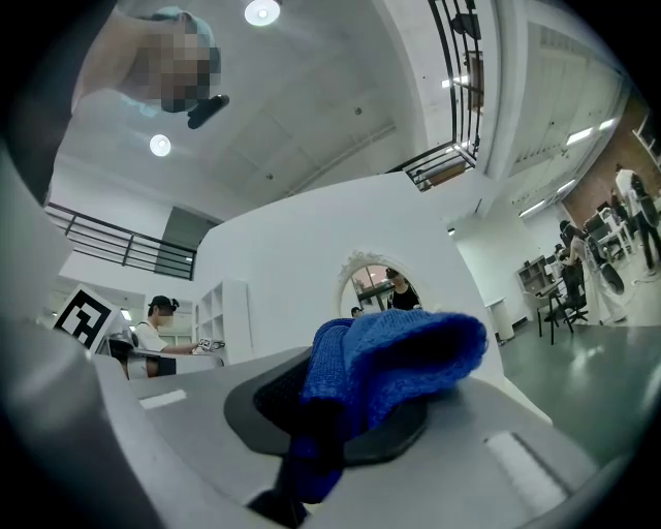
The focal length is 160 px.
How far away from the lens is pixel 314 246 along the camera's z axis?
1.148 metres

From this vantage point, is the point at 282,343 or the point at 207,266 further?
the point at 207,266

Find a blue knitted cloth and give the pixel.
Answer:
(398, 356)

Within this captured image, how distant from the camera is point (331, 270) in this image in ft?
3.348

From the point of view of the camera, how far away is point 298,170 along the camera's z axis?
4324mm

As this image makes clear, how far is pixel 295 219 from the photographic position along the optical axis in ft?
4.428

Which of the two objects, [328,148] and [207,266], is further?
[328,148]

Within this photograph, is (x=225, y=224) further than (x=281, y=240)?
Yes

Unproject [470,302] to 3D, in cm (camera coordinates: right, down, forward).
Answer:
(65.8, 16.3, 57.7)

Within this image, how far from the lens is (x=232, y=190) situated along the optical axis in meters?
4.251

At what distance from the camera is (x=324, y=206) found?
120.3 cm

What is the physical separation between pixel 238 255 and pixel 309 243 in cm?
114.2

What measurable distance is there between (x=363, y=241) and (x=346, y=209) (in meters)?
0.302

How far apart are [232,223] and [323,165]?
3542mm

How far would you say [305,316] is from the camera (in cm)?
103.6

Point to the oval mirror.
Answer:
(377,290)

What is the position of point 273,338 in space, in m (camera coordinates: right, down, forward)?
(-0.453, 0.568, 1.148)

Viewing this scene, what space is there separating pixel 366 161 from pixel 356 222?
461.5cm

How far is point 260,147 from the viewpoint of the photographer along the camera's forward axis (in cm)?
335.4
